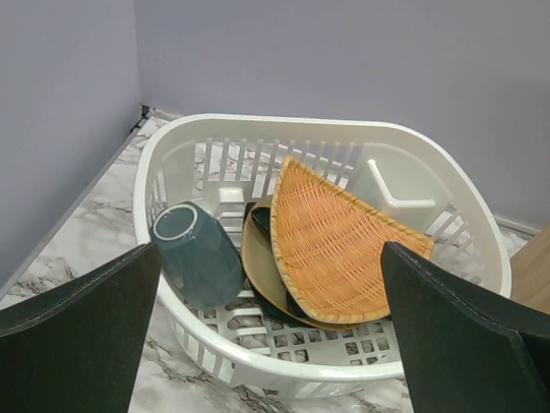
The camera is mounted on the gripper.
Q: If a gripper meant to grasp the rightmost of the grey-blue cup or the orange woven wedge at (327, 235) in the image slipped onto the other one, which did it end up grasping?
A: the grey-blue cup
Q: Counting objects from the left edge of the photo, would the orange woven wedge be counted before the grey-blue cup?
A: no
